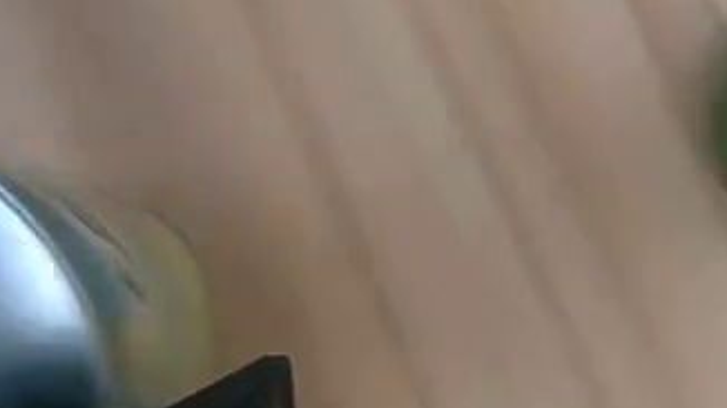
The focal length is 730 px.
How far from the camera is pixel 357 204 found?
183 millimetres

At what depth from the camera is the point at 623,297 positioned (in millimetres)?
186

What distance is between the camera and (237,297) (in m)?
0.180

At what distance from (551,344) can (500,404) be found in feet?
0.068

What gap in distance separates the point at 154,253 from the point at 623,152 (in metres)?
0.119

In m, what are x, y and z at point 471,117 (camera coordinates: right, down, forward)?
(0.028, -0.022, 0.187)

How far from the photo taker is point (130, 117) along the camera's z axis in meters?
0.181

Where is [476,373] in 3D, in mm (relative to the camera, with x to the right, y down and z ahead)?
(29, 44, 183)

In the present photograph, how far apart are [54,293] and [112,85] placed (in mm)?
100

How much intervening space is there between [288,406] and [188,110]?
9.7 centimetres

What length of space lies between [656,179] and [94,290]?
0.480ft

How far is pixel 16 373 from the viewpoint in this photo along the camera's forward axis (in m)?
0.090

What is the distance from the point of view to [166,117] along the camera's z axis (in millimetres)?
182

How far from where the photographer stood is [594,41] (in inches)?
7.49

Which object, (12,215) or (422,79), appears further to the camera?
(422,79)

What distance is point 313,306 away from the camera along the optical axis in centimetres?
18.1

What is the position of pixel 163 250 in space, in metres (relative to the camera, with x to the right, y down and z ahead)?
(-0.041, 0.010, 0.158)

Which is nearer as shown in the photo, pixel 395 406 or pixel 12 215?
pixel 12 215

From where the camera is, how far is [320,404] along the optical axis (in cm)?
18.0

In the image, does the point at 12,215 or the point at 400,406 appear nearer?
the point at 12,215

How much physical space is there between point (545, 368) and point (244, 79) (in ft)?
0.345
